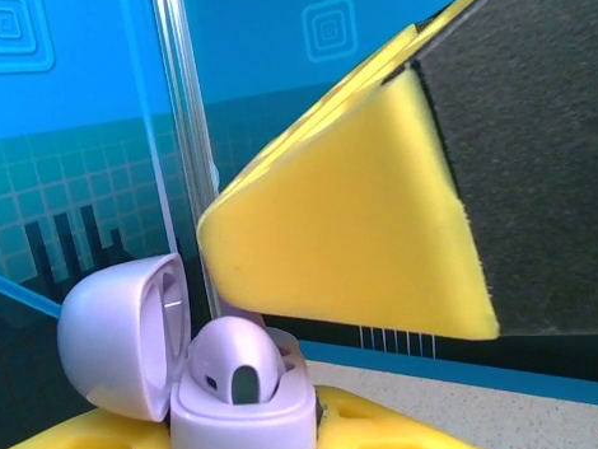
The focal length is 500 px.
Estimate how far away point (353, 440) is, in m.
0.070
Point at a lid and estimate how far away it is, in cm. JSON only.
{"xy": [125, 322], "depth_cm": 6.8}
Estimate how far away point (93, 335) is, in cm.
6.9
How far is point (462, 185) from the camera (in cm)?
5.7
